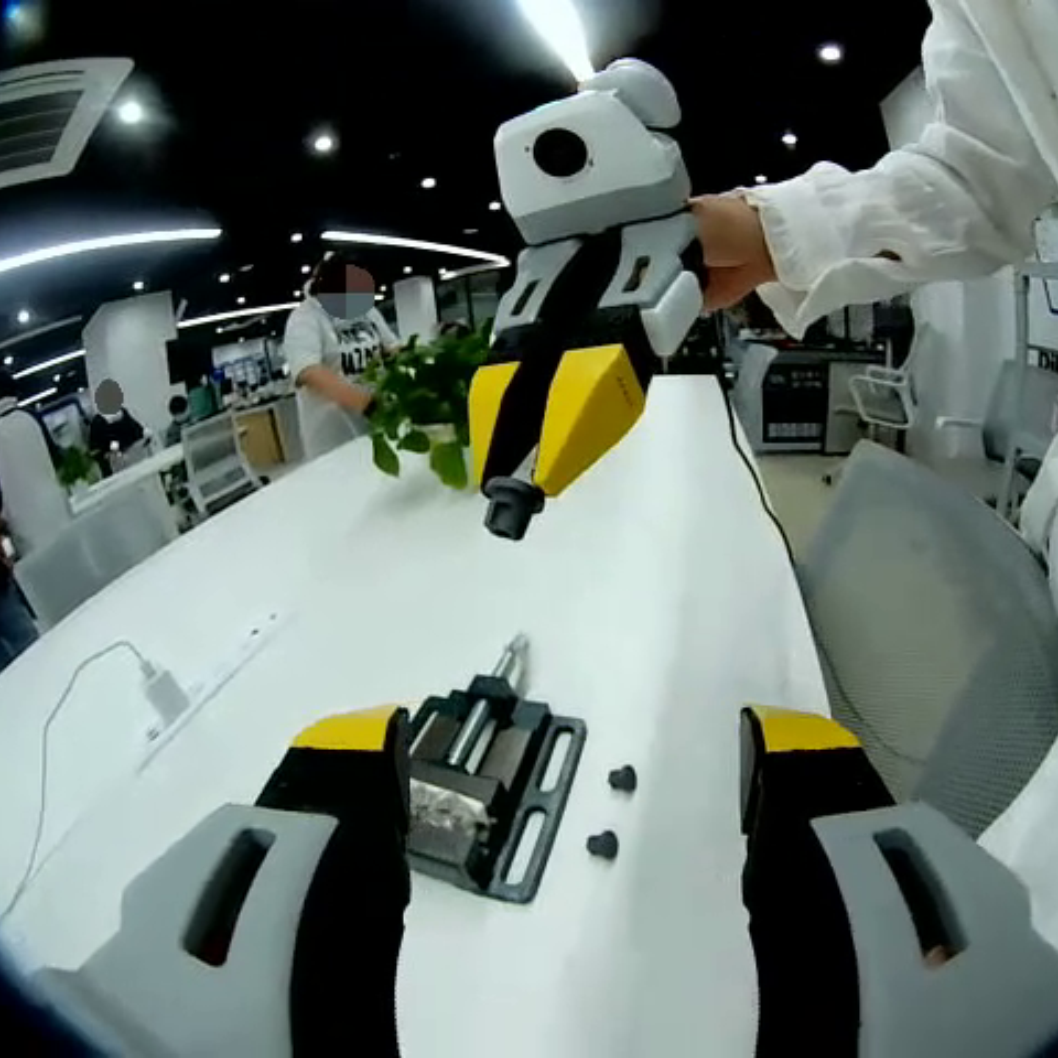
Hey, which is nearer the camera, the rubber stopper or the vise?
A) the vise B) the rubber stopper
B) the rubber stopper
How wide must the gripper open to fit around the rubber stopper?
17 mm
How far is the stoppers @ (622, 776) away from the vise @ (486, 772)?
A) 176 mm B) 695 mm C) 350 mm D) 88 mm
D) 88 mm
